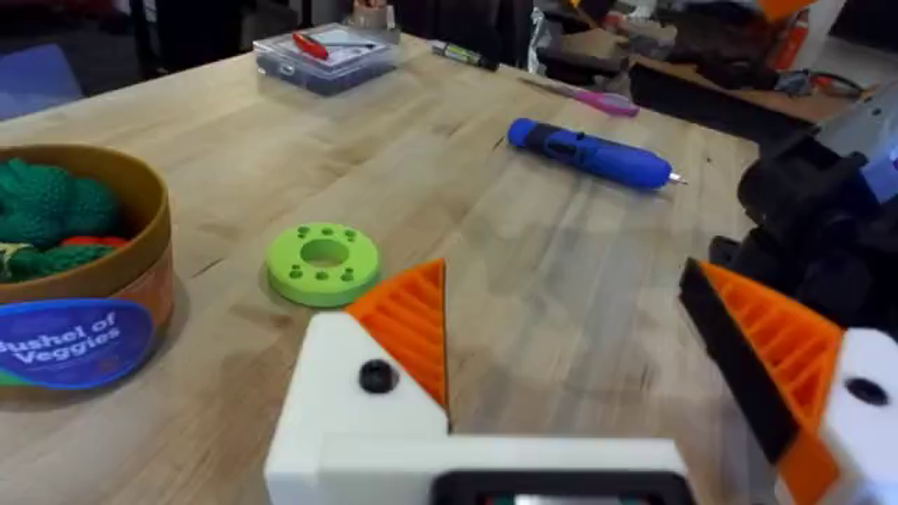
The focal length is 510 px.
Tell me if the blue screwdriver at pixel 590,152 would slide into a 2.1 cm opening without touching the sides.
no
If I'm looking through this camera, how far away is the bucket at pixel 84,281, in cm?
24.6
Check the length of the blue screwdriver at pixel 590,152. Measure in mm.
210
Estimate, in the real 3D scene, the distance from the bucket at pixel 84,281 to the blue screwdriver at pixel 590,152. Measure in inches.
21.1
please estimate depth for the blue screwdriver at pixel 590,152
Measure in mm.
627
